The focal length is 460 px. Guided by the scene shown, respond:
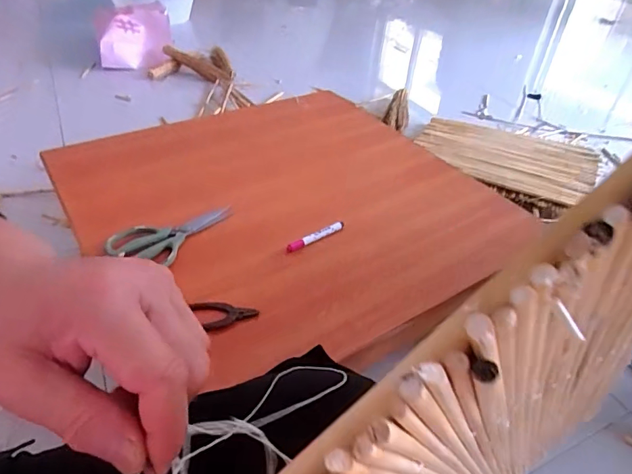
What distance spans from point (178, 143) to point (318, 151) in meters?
0.29

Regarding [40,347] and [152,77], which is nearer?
[40,347]

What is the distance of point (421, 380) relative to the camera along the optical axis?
11.4 centimetres

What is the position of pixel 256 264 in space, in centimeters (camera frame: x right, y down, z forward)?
(-8.9, 4.1, 69.2)

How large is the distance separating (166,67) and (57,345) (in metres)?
1.98

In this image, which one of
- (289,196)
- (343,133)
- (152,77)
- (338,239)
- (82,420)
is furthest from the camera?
(152,77)

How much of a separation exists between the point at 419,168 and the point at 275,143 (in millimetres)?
296

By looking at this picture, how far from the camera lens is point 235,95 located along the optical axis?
5.938ft

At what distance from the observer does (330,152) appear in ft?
3.17

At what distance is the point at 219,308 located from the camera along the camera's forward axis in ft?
2.02

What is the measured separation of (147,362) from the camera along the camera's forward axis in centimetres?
16.4

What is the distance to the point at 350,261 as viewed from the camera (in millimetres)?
709

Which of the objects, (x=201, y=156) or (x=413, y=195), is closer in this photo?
(x=413, y=195)

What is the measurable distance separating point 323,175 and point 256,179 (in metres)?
0.13

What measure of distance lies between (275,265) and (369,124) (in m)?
0.52

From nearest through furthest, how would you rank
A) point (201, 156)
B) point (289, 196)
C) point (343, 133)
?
point (289, 196) → point (201, 156) → point (343, 133)

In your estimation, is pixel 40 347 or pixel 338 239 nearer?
pixel 40 347

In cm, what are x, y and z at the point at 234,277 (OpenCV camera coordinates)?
(-11.8, 5.9, 67.3)

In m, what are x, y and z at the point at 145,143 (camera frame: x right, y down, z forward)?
(-0.349, -0.192, 0.951)

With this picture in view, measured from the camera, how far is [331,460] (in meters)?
0.12

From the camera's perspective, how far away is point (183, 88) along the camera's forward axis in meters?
1.92

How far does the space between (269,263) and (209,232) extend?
0.417 feet

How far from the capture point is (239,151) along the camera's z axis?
93.9 centimetres
